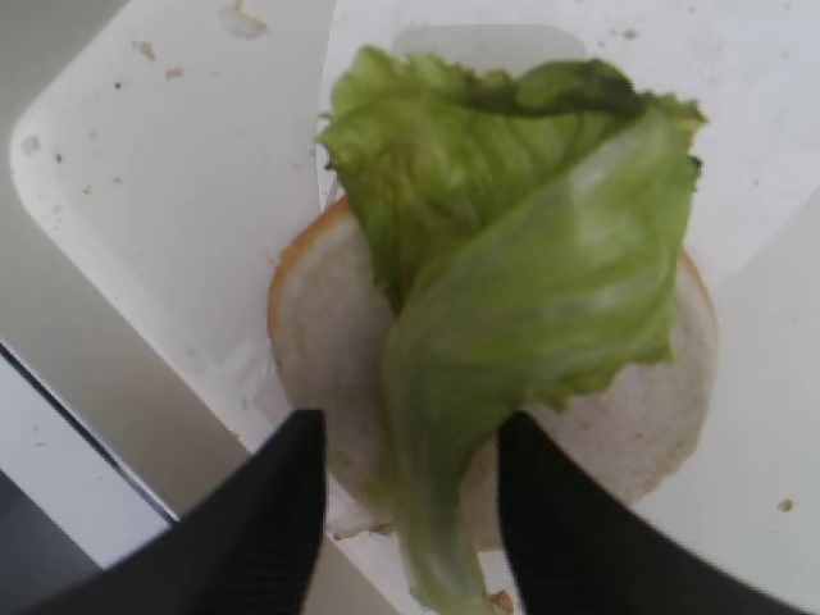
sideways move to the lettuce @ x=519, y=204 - Right: 17 mm
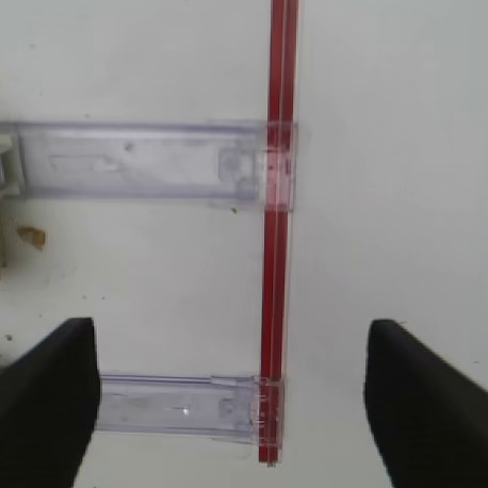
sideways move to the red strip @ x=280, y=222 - Right: 22 mm
